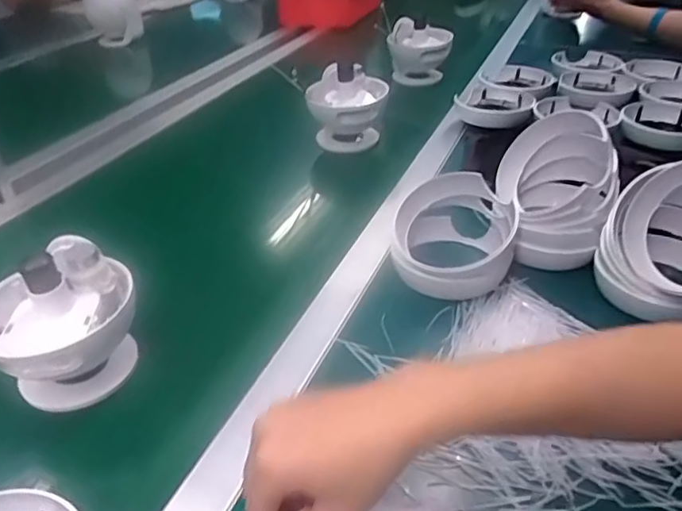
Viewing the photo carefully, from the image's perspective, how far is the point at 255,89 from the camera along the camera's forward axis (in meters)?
0.77

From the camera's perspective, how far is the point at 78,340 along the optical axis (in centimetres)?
41.7

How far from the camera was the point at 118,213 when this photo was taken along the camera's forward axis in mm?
822

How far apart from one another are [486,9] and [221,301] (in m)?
1.25

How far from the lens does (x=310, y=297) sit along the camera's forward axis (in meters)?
0.95

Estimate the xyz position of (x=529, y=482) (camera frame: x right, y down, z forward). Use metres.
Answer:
(0.127, 0.152, 0.388)

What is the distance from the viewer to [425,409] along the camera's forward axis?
288 millimetres

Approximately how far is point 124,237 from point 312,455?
64.8 cm

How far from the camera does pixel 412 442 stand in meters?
0.29

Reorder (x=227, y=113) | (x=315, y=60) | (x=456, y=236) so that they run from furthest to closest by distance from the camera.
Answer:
(x=315, y=60)
(x=227, y=113)
(x=456, y=236)

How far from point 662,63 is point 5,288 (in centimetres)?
105.0

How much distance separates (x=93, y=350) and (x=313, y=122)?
47.9 cm

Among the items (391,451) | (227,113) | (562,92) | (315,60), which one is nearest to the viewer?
(391,451)

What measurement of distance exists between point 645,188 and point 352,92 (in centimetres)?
44.1

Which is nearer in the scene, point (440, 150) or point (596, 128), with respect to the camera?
point (596, 128)

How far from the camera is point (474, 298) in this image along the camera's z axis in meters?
0.55

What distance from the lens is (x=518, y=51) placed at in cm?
125.4

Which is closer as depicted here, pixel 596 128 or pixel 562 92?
pixel 596 128

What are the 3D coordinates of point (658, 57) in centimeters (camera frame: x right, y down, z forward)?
(57.1, -35.6, 103.8)

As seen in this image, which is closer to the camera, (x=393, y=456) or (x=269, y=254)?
(x=393, y=456)

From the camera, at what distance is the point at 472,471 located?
39.7cm

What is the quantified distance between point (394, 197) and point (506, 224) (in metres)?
0.27

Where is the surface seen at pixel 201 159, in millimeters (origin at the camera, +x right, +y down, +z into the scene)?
(-199, -137, 820)
